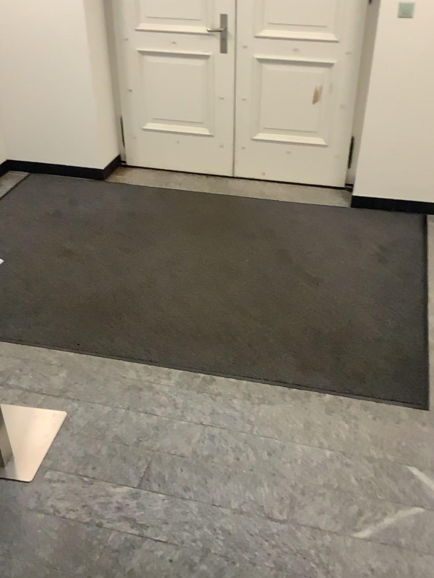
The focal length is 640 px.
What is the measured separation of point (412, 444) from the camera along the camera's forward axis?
2723 millimetres

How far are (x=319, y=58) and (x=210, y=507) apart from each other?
3.15 meters

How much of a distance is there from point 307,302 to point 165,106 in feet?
6.83

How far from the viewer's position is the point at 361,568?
2.23 meters

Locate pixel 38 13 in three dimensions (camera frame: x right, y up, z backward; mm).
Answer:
(-1197, 1855, -4421)

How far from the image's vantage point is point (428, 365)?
3.15m

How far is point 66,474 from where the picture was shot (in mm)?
2611

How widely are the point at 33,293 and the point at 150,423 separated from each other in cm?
127

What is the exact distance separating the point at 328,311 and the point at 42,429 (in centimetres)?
165

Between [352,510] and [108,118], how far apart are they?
343 centimetres

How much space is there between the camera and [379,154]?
14.3 ft

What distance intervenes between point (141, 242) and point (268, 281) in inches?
36.5

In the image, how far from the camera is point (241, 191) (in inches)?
193

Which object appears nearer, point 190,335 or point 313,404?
point 313,404

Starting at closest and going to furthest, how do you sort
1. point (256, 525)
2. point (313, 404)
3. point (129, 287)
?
1. point (256, 525)
2. point (313, 404)
3. point (129, 287)

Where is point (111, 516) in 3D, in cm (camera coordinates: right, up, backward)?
(-40, -87, -242)

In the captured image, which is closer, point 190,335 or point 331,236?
point 190,335

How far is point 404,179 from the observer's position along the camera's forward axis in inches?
173

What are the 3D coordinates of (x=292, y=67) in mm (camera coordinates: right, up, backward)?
(516, 1512, -4460)

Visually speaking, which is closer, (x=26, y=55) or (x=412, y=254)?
(x=412, y=254)

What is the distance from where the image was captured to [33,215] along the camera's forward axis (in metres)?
4.50

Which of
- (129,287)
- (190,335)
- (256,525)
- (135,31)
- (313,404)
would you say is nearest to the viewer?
(256,525)

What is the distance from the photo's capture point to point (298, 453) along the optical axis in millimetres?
2696
